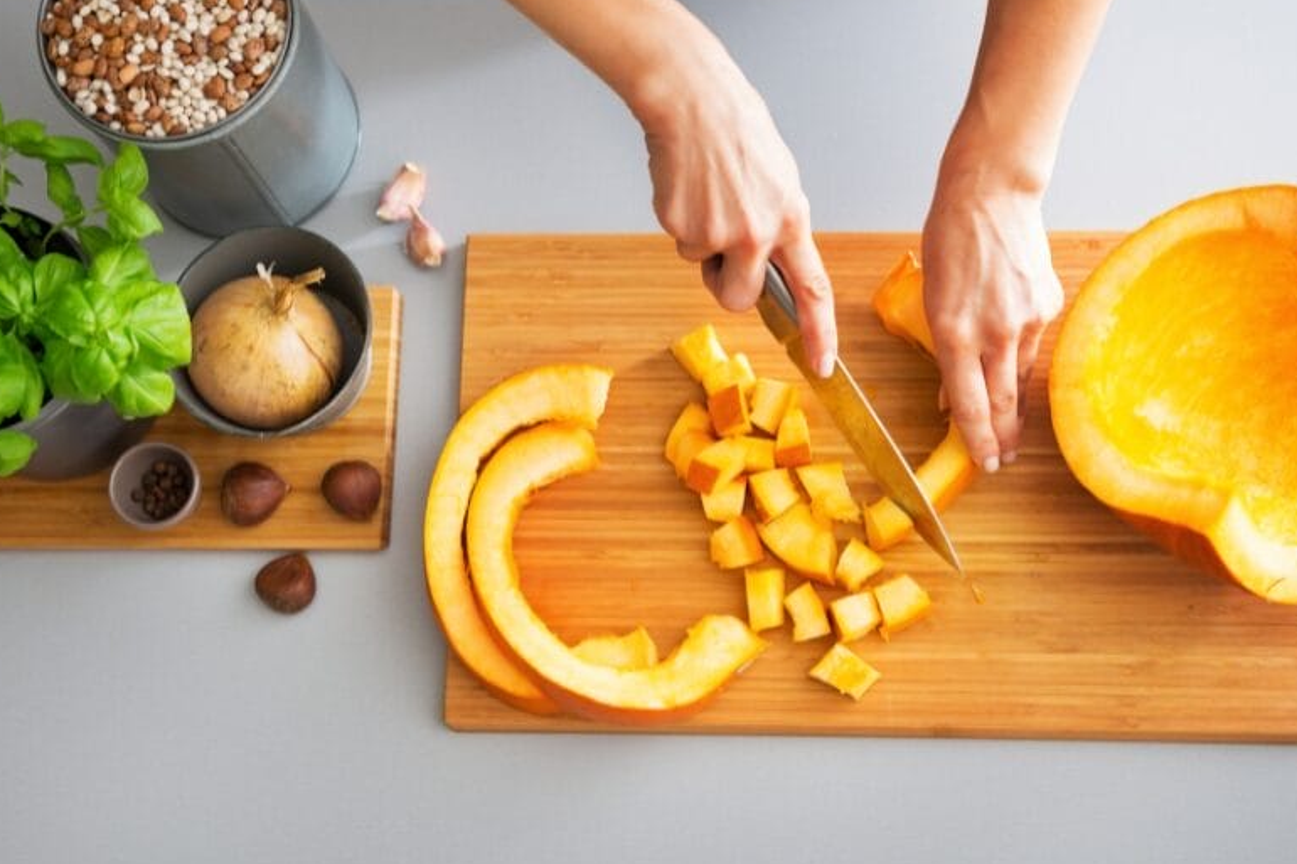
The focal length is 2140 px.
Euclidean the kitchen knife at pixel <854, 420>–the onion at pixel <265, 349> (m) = 0.29
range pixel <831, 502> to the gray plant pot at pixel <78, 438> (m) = 0.38
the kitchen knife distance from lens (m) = 1.07
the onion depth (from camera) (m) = 1.04
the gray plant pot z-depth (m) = 1.06
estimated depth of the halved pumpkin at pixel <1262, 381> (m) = 1.12
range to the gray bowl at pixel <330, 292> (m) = 1.11
